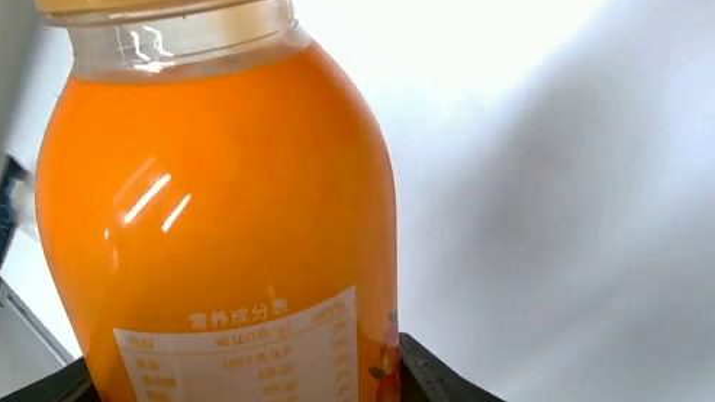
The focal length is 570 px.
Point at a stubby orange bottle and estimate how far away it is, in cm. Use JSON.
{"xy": [212, 215], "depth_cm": 7.8}
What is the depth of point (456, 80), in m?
0.281
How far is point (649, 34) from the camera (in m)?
0.239
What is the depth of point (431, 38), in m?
0.280
